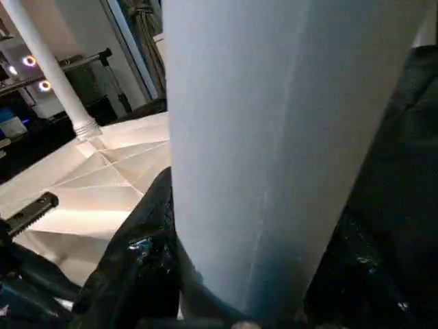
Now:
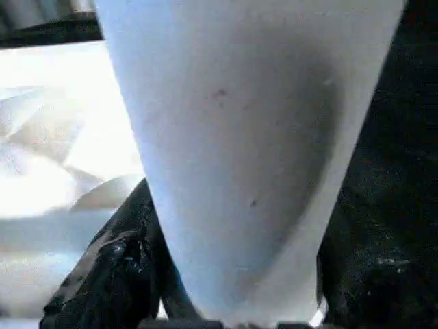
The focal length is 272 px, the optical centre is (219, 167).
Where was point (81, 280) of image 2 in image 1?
on the gripper
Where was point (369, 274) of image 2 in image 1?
on the gripper
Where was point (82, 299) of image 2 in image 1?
on the gripper
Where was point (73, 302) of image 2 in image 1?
on the gripper
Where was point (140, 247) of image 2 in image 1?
on the gripper
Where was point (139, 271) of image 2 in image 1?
on the gripper
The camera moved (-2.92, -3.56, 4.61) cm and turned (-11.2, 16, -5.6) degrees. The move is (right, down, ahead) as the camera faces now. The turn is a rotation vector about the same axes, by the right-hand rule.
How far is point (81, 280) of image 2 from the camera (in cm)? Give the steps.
Same point in image 1: it moves with the camera, so can't triangulate
Depth ≈ 5.8 cm
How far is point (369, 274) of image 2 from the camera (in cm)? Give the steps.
Same point in image 1: it moves with the camera, so can't triangulate
Depth ≈ 6.3 cm
